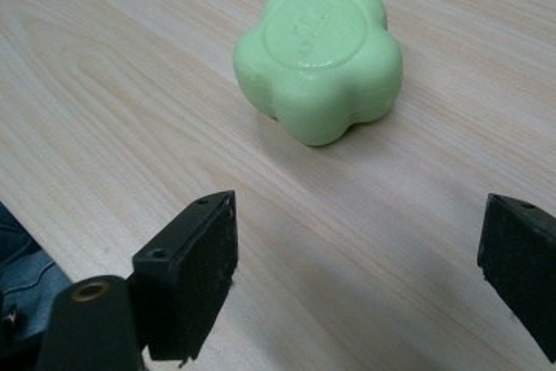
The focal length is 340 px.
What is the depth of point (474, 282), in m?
0.120
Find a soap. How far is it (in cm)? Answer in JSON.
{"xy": [320, 65], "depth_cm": 11.5}
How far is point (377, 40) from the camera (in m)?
0.117
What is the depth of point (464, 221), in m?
0.128
